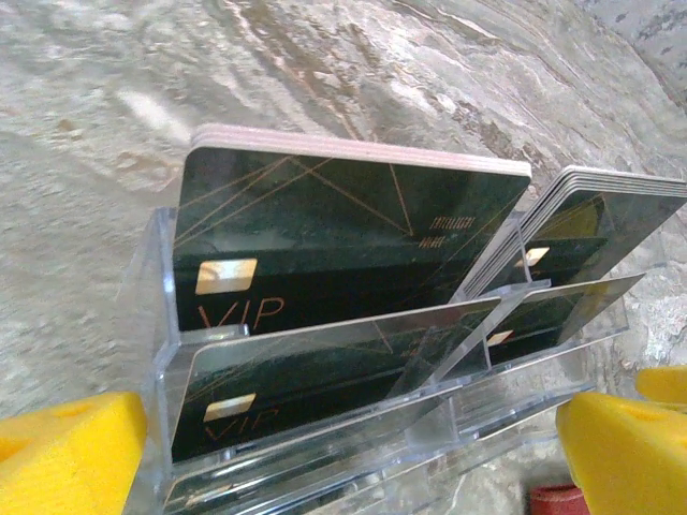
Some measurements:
how far r the fingers from the credit cards seen at 344,231
Tell me briefly.
Answer:
From the end effector fingertips to the credit cards seen at 344,231 it is 41 mm.
